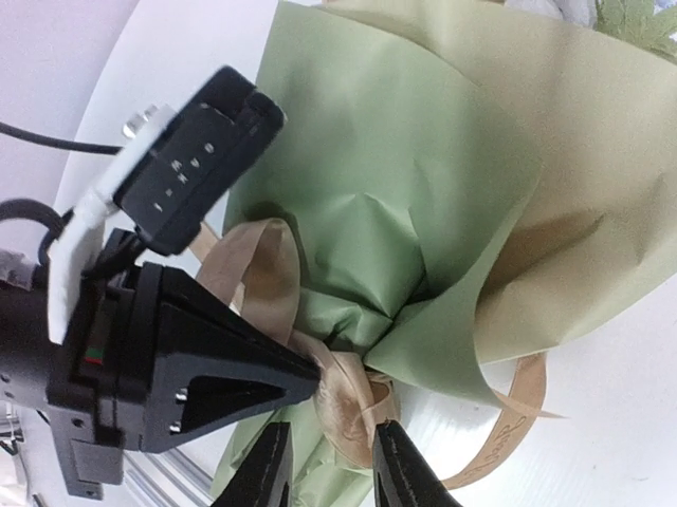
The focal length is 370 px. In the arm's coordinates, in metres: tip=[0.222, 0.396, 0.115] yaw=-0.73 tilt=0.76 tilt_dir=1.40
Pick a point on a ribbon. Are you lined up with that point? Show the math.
Ribbon: pixel (344, 396)
Going straight down, the gripper lands at: (426, 373)
Offset right in the image ≈ -0.023 m
Offset up in the image ≈ -0.002 m
Image right, in the arm's axes = (cos(yaw), sin(yaw)) = (cos(-0.73), sin(-0.73)) = (0.745, -0.667)
Image up, in the arm's axes = (-sin(yaw), cos(yaw)) = (0.667, 0.745)
Move = offset right × image right + offset up × image up = -0.023 × (0.745, -0.667) + (-0.002) × (0.667, 0.745) = (-0.018, 0.014) m
Target = tip + move = (0.222, 0.396) + (-0.018, 0.014) = (0.204, 0.410) m
Length of the move = √((-0.018)² + 0.014²) = 0.023 m
Lined up (within 0.02 m)? 0.023 ≥ 0.02, so no
